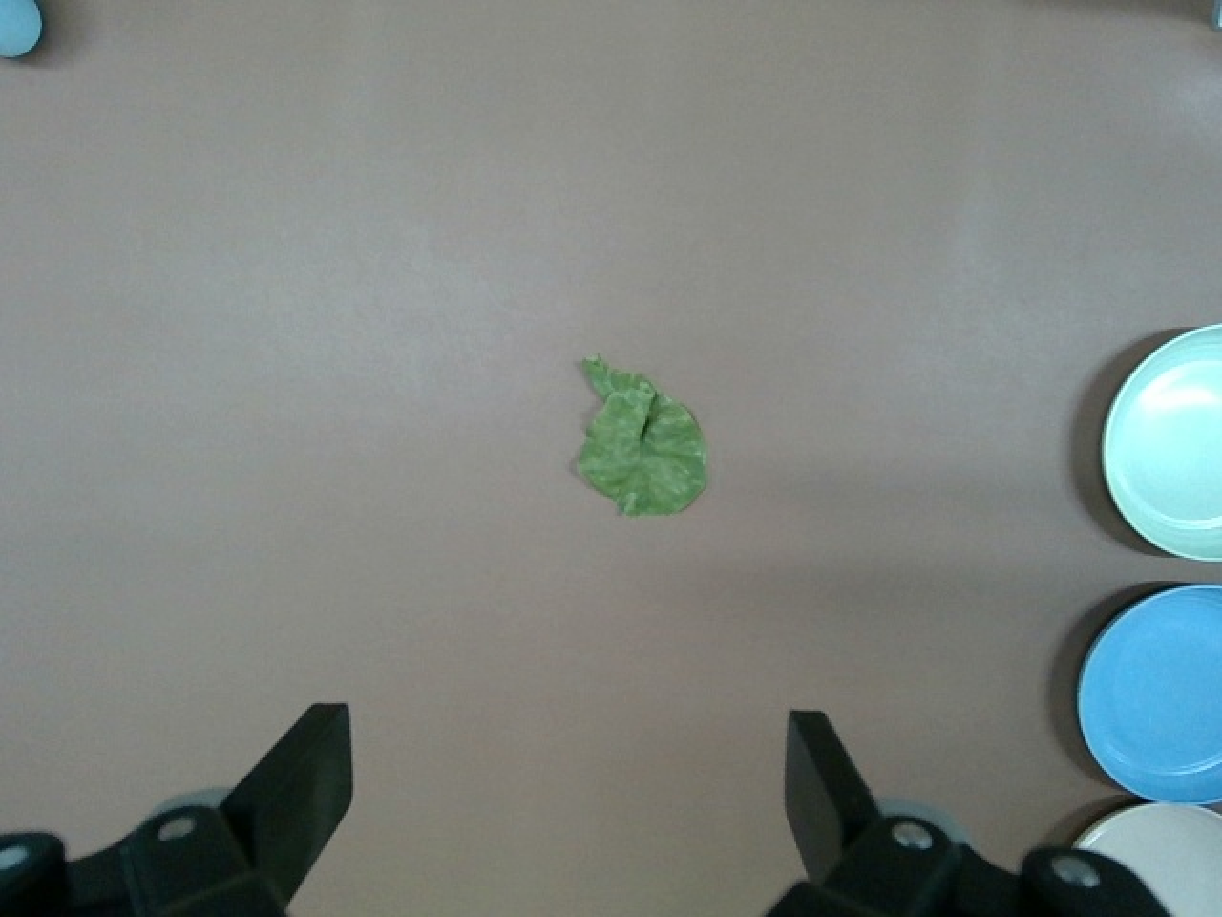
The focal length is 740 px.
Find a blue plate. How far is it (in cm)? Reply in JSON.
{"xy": [1152, 673], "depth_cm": 64.5}
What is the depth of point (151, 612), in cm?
65.5
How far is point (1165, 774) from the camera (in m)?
0.65
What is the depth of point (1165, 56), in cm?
59.9
